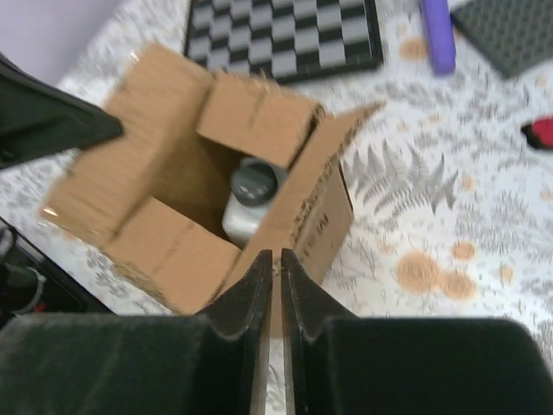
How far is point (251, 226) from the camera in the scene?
0.876 ft

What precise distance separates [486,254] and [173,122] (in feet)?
1.12

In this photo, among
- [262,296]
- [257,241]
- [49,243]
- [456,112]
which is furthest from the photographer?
[49,243]

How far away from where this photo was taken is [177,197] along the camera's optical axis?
287mm

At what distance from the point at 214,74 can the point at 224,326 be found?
24.5cm

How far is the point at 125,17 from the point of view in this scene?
2.338 feet

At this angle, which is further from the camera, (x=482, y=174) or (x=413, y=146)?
(x=413, y=146)

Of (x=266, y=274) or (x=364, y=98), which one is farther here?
(x=364, y=98)

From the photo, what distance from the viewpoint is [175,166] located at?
0.28m

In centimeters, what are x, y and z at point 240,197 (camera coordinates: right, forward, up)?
(-2.7, 26.6, 0.8)

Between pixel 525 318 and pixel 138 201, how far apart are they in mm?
375

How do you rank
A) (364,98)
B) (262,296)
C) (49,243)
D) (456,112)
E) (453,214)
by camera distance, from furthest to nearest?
(49,243) → (364,98) → (456,112) → (453,214) → (262,296)

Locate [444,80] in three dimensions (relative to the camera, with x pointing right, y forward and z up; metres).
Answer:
(0.221, 0.458, 0.166)

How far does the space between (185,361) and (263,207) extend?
23.3 cm

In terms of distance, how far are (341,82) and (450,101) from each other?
0.15m

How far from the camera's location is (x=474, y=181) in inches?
15.81

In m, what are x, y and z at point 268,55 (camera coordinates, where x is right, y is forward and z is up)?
(-0.012, 0.533, 0.229)

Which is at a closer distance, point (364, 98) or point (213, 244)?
point (213, 244)

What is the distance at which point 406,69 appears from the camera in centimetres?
48.1

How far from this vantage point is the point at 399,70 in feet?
1.59

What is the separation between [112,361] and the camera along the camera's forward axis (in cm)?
3.1

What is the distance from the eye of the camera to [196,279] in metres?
0.22

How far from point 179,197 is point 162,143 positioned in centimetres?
4.8
